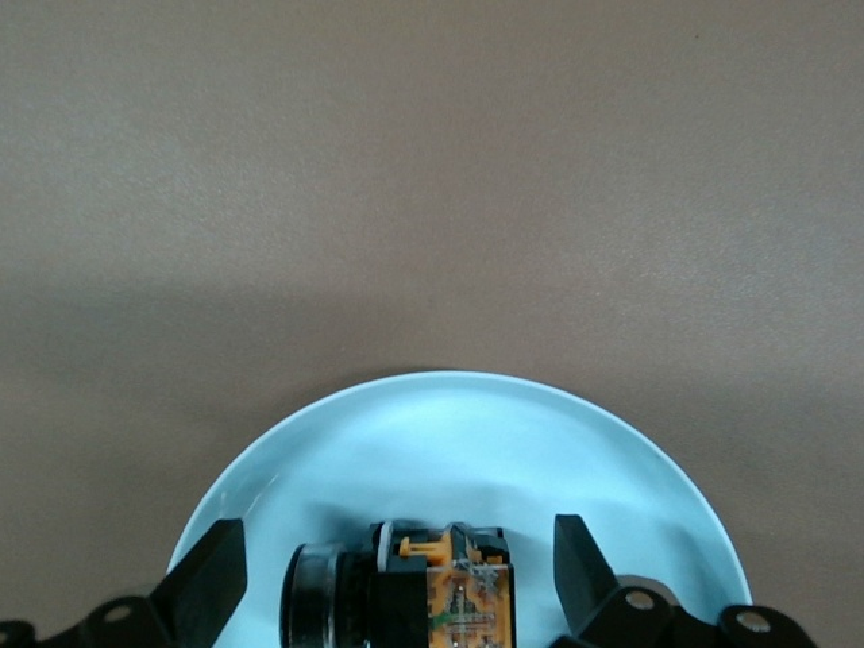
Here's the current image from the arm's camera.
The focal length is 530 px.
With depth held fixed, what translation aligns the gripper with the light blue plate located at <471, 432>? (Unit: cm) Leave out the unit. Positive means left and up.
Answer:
-2.2, 2.8
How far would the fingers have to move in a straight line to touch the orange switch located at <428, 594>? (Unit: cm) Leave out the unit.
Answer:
2.2
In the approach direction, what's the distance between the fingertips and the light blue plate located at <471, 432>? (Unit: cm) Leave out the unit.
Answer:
0.8
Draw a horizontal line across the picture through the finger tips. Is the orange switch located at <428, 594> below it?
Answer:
yes
